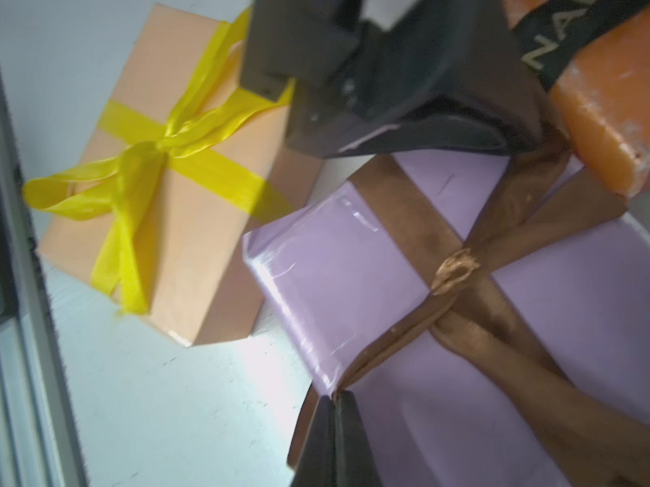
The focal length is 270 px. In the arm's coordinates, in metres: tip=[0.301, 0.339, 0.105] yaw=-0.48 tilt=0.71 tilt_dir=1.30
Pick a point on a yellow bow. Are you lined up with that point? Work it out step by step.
Yellow bow: at (173, 146)
Going straight down, the gripper lands at: (336, 364)
Offset right in the picture: about -0.088 m
Offset up in the picture: about 0.117 m
Picture right, in the arm's axes = (cos(yaw), sin(yaw)) = (cos(-0.48), sin(-0.48)) = (0.887, -0.462)
Picture up, in the arm's axes = (-sin(yaw), cos(yaw)) = (0.462, 0.887)
Move = offset right * picture right + offset up * picture up = -0.088 * (0.887, -0.462) + 0.117 * (0.462, 0.887) = (-0.024, 0.144) m
New position = tip + move = (0.301, 0.339) + (-0.024, 0.144) = (0.277, 0.483) m
Distance to move = sqrt((-0.024)^2 + 0.144^2) = 0.146 m
Lined up (within 0.02 m)? 0.146 >= 0.02, so no
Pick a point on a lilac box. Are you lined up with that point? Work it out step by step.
Lilac box: at (598, 293)
Going straight down, the gripper lands at: (336, 364)
Offset right in the picture: about 0.102 m
Offset up in the picture: about 0.038 m
Picture right, in the arm's axes = (cos(yaw), sin(yaw)) = (cos(-0.48), sin(-0.48)) = (0.887, -0.462)
Picture up, in the arm's axes = (-sin(yaw), cos(yaw)) = (0.462, 0.887)
Move = offset right * picture right + offset up * picture up = 0.102 * (0.887, -0.462) + 0.038 * (0.462, 0.887) = (0.108, -0.013) m
New position = tip + move = (0.301, 0.339) + (0.108, -0.013) = (0.409, 0.326) m
Distance to move = sqrt(0.108^2 + (-0.013)^2) = 0.109 m
Lined up (within 0.02 m)? 0.109 >= 0.02, so no
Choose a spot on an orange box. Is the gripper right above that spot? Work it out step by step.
Orange box: at (620, 93)
Going straight down, the gripper lands at: (336, 364)
Offset right in the picture: about 0.116 m
Offset up in the picture: about 0.108 m
Picture right, in the arm's axes = (cos(yaw), sin(yaw)) = (cos(-0.48), sin(-0.48)) = (0.887, -0.462)
Picture up, in the arm's axes = (-sin(yaw), cos(yaw)) = (0.462, 0.887)
Move = offset right * picture right + offset up * picture up = 0.116 * (0.887, -0.462) + 0.108 * (0.462, 0.887) = (0.153, 0.042) m
New position = tip + move = (0.301, 0.339) + (0.153, 0.042) = (0.454, 0.381) m
Distance to move = sqrt(0.153^2 + 0.042^2) = 0.159 m
Lined up (within 0.02 m)? 0.159 >= 0.02, so no
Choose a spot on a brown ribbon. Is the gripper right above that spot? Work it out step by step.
Brown ribbon: at (601, 447)
Going straight down, the gripper lands at: (336, 364)
Offset right in the picture: about 0.091 m
Offset up in the picture: about -0.009 m
Picture right, in the arm's axes = (cos(yaw), sin(yaw)) = (cos(-0.48), sin(-0.48)) = (0.887, -0.462)
Picture up, in the arm's axes = (-sin(yaw), cos(yaw)) = (0.462, 0.887)
Move = offset right * picture right + offset up * picture up = 0.091 * (0.887, -0.462) + (-0.009) * (0.462, 0.887) = (0.077, -0.050) m
New position = tip + move = (0.301, 0.339) + (0.077, -0.050) = (0.378, 0.289) m
Distance to move = sqrt(0.077^2 + (-0.050)^2) = 0.092 m
Lined up (within 0.02 m)? 0.092 >= 0.02, so no
